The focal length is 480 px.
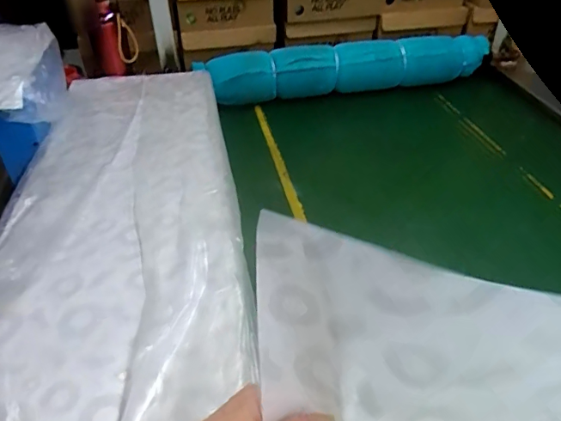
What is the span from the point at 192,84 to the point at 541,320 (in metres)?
0.872

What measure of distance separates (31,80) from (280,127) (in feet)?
1.951

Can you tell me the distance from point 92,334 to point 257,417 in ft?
0.870

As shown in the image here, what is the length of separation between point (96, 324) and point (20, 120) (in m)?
0.413

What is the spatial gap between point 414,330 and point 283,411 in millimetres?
133

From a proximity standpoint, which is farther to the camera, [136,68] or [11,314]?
[136,68]

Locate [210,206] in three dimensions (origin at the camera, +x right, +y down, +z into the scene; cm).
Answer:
(-10.1, -0.6, 68.6)

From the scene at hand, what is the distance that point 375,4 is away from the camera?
3.988 ft

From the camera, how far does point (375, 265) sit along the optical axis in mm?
268

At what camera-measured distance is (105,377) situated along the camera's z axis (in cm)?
47.9

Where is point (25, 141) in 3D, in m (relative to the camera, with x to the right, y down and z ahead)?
(-0.431, -0.117, 0.809)

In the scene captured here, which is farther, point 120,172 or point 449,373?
point 120,172

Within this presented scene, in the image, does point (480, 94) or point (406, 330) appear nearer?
point (406, 330)

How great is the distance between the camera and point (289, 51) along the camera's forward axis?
1.137 m

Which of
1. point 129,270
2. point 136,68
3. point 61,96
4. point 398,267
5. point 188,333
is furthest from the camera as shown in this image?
point 136,68

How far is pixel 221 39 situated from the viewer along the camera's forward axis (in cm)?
114.2

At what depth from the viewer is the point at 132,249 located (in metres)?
0.623

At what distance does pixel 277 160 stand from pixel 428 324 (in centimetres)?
72.7

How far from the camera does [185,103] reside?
0.939 metres

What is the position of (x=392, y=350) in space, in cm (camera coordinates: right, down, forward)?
(6.8, 8.5, 29.0)

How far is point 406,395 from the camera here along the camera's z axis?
1.005 feet

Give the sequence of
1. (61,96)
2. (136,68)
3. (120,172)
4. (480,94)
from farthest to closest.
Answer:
(480,94) → (136,68) → (61,96) → (120,172)

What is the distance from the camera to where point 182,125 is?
877mm
